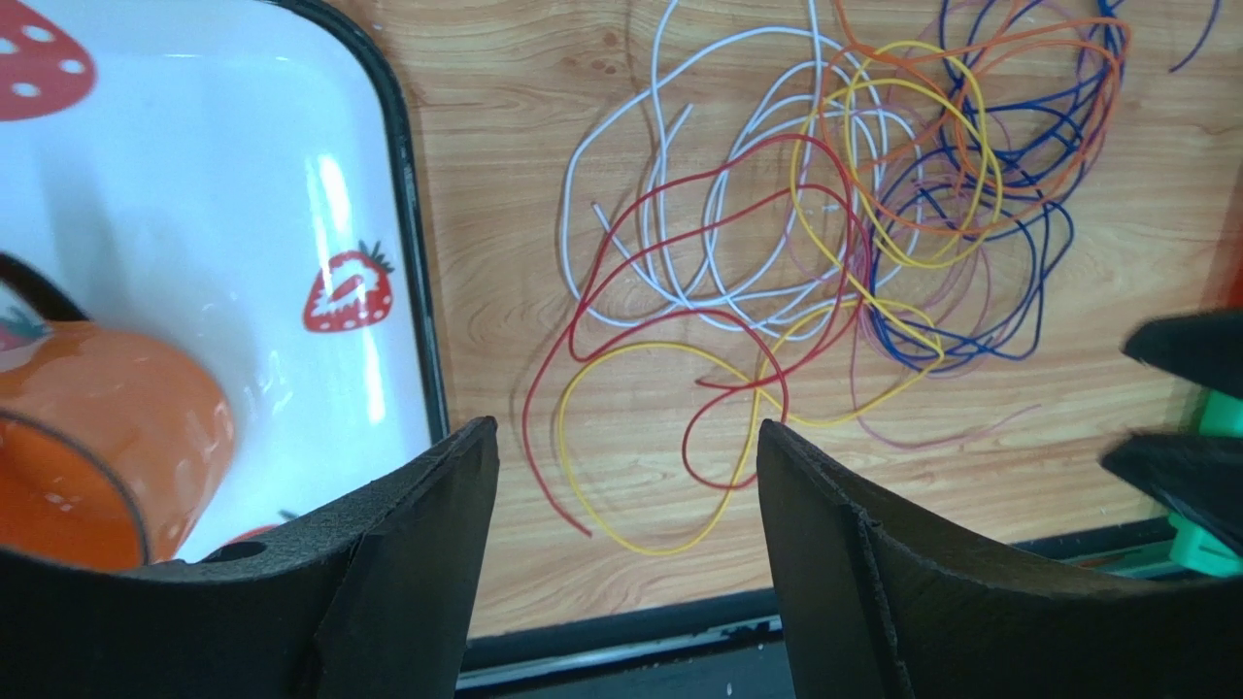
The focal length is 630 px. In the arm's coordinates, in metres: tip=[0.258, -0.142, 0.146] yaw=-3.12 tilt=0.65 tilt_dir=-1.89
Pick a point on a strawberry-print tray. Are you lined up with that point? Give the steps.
Strawberry-print tray: at (209, 210)
Where the gripper would land if it went straight down: (550, 314)
Gap right in the image ≈ -0.127 m
Gap up in the image ≈ 0.046 m
Image right, in the arm's axes = (cos(yaw), sin(yaw)) = (cos(-3.12), sin(-3.12)) = (-1.000, -0.022)
Image up, in the arm's axes = (-sin(yaw), cos(yaw)) = (0.022, -1.000)
Move = gap right × image right + gap up × image up = -0.127 × (-1.000, -0.022) + 0.046 × (0.022, -1.000) = (0.128, -0.043) m
Target = tip + move = (0.258, -0.142) + (0.128, -0.043) = (0.386, -0.185) m
Length of the move = √(0.128² + (-0.043)²) = 0.135 m
Lined up (within 0.02 m)? 0.135 ≥ 0.02, so no
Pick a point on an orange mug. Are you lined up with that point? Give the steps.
Orange mug: at (114, 406)
Where the gripper would land if it went straight down: (550, 314)
Gap right in the image ≈ -0.141 m
Gap up in the image ≈ -0.009 m
Image right, in the arm's axes = (cos(yaw), sin(yaw)) = (cos(-3.12), sin(-3.12)) = (-1.000, -0.022)
Image up, in the arm's axes = (-sin(yaw), cos(yaw)) = (0.022, -1.000)
Move = gap right × image right + gap up × image up = -0.141 × (-1.000, -0.022) + (-0.009) × (0.022, -1.000) = (0.141, 0.012) m
Target = tip + move = (0.258, -0.142) + (0.141, 0.012) = (0.399, -0.130) m
Length of the move = √(0.141² + 0.012²) = 0.142 m
Lined up (within 0.02 m)? 0.142 ≥ 0.02, so no
